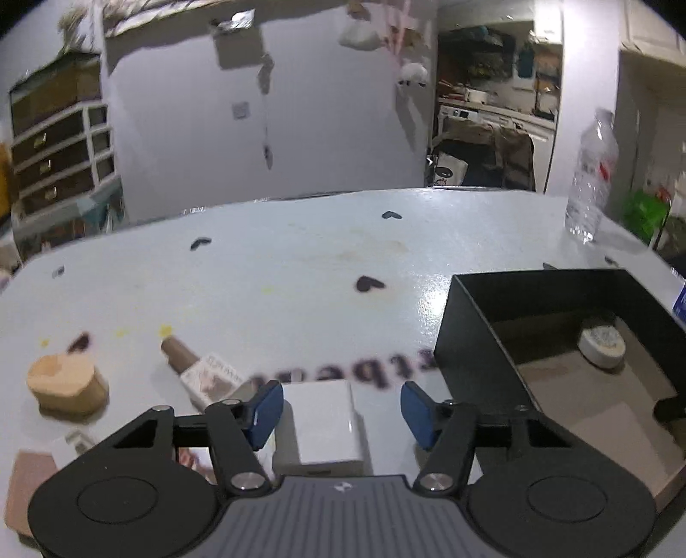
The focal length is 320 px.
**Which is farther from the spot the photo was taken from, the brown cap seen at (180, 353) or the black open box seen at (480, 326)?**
The brown cap

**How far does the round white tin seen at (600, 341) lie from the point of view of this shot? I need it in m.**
0.203 meters

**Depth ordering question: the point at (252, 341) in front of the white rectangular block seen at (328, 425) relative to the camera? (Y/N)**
N

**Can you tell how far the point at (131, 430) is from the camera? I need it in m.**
0.074 meters

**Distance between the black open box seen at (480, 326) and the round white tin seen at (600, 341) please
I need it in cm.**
15.4 centimeters

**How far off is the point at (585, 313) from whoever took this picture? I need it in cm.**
22.7 centimeters

